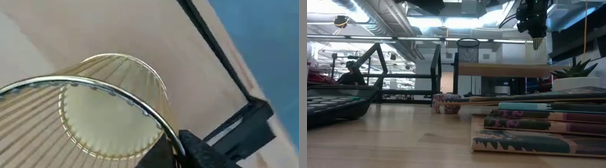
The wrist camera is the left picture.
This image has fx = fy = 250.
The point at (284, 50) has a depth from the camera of 1.02m.
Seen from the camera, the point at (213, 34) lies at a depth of 0.35m.
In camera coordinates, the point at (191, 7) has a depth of 0.34m.
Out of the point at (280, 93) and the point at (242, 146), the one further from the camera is the point at (280, 93).
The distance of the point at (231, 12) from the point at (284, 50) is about 0.27m.
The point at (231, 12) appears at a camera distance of 0.99m.
